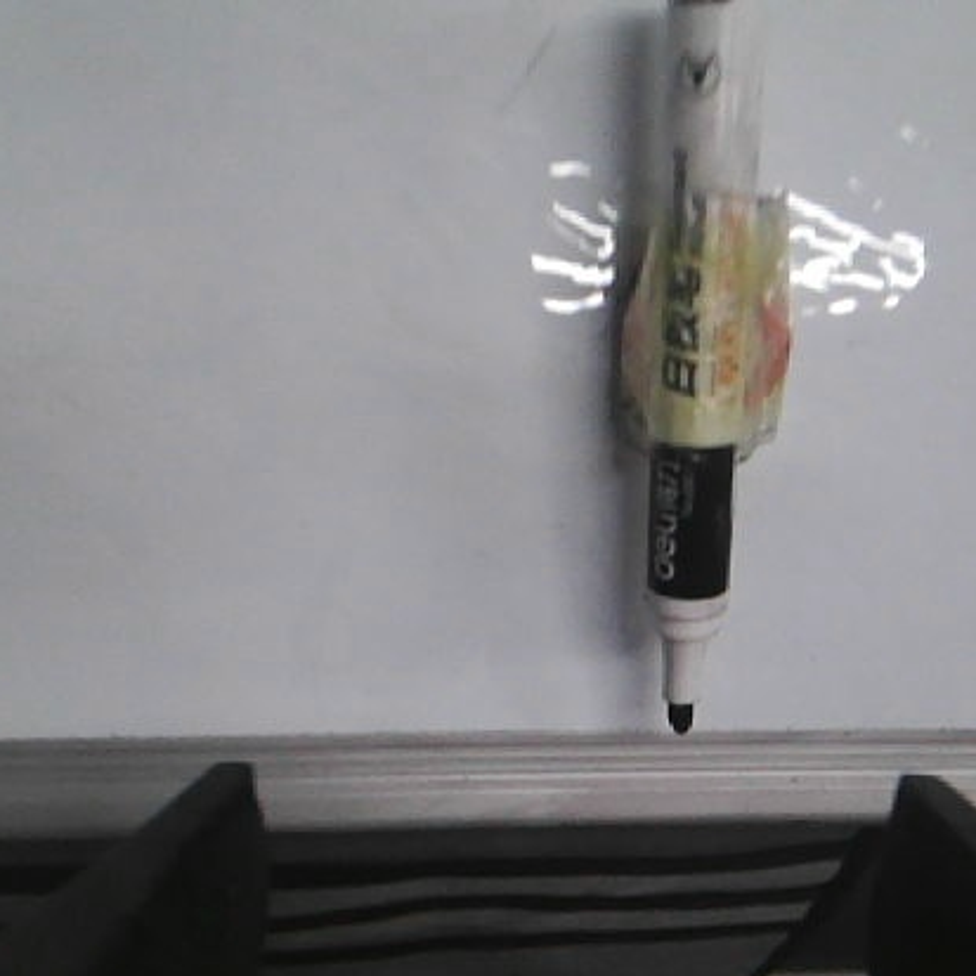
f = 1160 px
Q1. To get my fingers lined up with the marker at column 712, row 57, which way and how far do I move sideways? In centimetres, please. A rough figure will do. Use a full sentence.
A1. The left/right displacement of the marker at column 712, row 57 relative to the tool tip is 2 cm right.

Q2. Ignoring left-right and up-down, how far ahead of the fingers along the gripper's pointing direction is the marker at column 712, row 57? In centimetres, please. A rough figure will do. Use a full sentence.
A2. Measured along the approach axis, the fingertips are short of the marker at column 712, row 57 by 8 cm.

